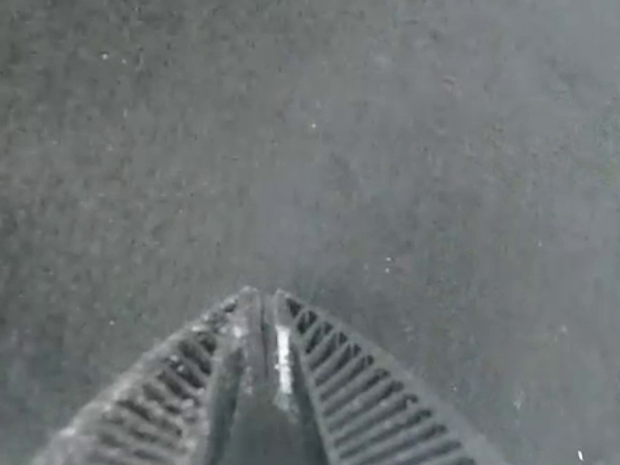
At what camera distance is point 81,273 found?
5.05 inches

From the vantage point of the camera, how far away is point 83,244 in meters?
0.130

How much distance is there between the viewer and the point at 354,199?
6.10 inches

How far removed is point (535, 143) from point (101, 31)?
0.118m

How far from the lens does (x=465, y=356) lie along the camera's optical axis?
0.157m

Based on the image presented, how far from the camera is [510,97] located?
0.590ft

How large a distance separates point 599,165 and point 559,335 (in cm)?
5.4

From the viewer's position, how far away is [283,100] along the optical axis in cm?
15.3

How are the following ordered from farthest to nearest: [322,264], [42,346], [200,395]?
1. [322,264]
2. [42,346]
3. [200,395]

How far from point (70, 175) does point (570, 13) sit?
155 mm

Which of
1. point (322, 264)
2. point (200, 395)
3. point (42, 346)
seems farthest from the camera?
point (322, 264)

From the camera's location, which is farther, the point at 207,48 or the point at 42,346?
the point at 207,48

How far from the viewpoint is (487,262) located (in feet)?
0.543

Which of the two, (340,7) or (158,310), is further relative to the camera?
(340,7)

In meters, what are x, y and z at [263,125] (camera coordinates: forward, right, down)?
(0.150, -0.011, -0.025)

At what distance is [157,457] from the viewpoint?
87 millimetres

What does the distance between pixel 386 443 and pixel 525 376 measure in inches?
3.35

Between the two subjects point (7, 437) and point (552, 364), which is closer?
point (7, 437)

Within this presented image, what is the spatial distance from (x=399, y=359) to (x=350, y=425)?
0.060m

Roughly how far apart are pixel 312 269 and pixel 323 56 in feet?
0.179

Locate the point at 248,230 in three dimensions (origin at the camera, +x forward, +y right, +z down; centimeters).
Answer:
(14.3, -1.4, 0.0)

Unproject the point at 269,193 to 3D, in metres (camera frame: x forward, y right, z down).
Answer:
(0.147, -0.009, -0.009)

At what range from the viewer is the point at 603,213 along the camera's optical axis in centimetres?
18.3
